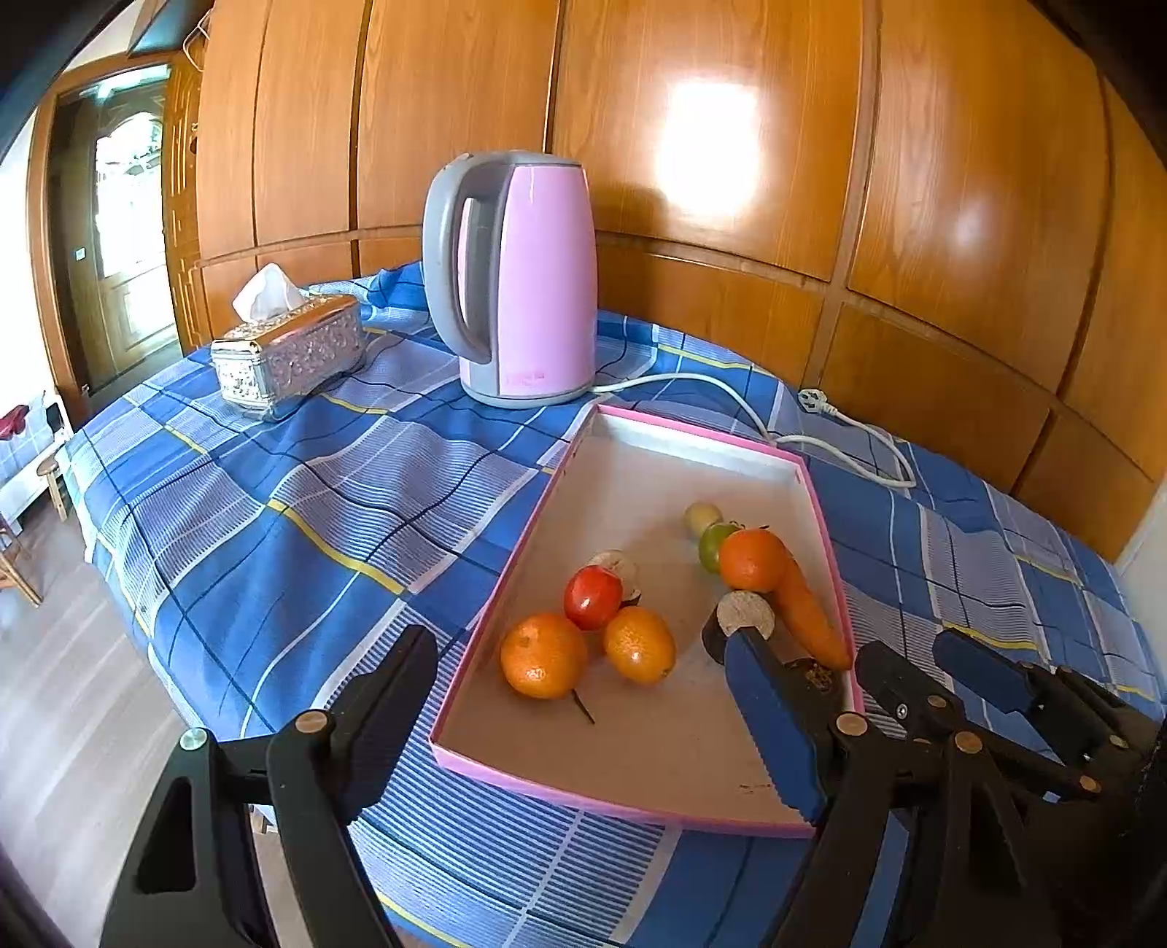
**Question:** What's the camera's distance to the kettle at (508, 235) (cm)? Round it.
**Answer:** 32 cm

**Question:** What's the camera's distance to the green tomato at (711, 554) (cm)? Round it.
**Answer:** 26 cm

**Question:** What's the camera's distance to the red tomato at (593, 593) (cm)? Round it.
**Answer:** 20 cm

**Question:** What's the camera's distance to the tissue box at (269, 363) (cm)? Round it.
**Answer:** 36 cm

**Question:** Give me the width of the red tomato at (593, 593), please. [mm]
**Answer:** 26 mm

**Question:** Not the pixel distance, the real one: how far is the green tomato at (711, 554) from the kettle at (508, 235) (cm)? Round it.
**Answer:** 29 cm

